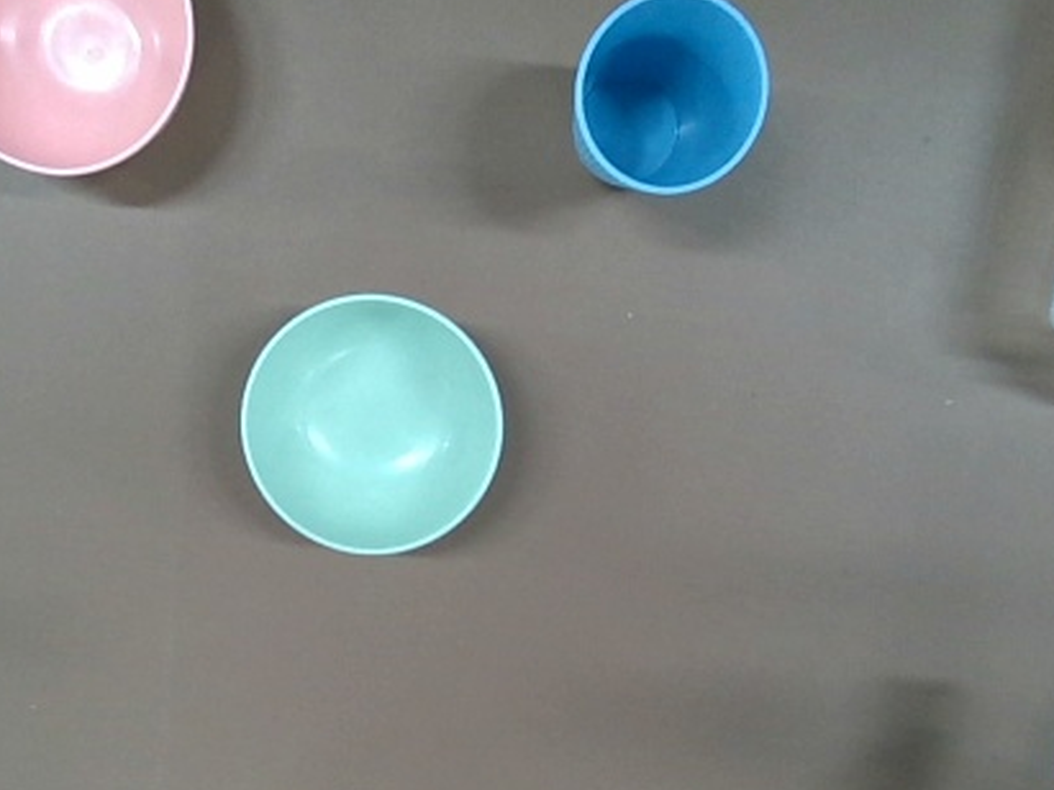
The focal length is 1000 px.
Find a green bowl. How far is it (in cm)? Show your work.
Pixel: (373, 403)
Endpoints: (242, 424), (501, 424)
Size in the image = 501 - 242 = 259 px
Physical size ≈ 13.7 cm
Distance from the camera = focal length · physical size / size in the image = 1000 · 13.7 / 259 = 52.9 cm
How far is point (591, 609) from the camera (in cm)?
59.0
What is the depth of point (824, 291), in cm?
54.4
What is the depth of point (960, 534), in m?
0.575
